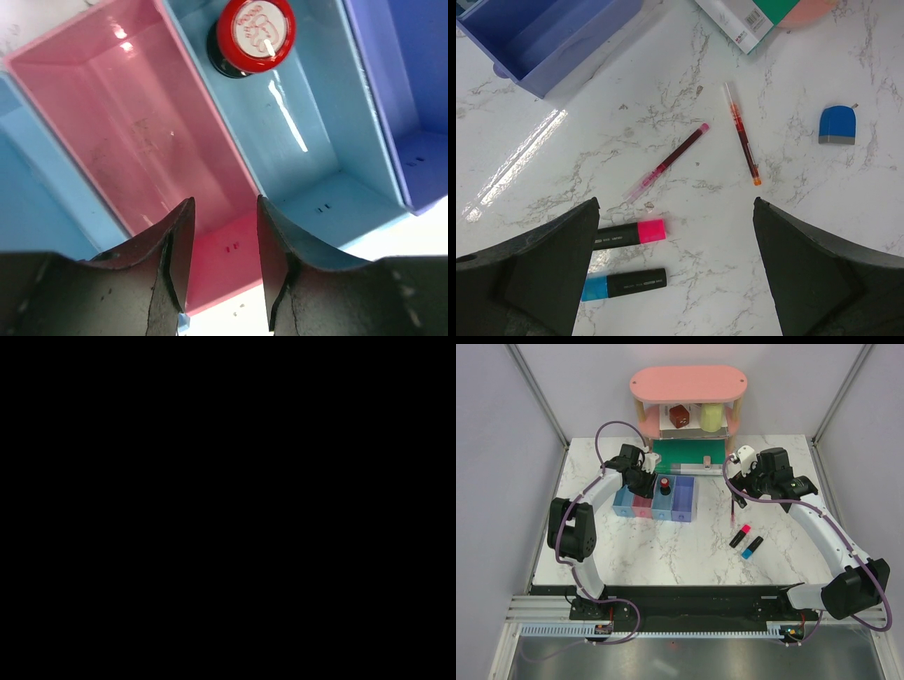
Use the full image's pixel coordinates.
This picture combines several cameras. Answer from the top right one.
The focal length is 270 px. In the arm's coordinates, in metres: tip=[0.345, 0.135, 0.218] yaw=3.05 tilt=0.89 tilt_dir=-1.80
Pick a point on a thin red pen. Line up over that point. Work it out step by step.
Thin red pen: at (666, 163)
Spot straight below the gripper: (651, 187)
Gap right in the image ≈ 0.019 m
Gap up in the image ≈ 0.030 m
Image right, in the arm's axes = (cos(yaw), sin(yaw)) = (cos(3.05), sin(3.05)) = (-0.996, 0.091)
Image up, in the arm's axes = (-sin(yaw), cos(yaw)) = (-0.091, -0.996)
Move = gap right × image right + gap up × image up = 0.019 × (-0.996, 0.091) + 0.030 × (-0.091, -0.996) = (-0.022, -0.028) m
Target = tip + move = (0.345, 0.135) + (-0.022, -0.028) = (0.323, 0.107) m
Distance to move = √((-0.022)² + (-0.028)²) = 0.036 m
Lined up already (within 0.02 m)? 0.036 ≥ 0.02, so no
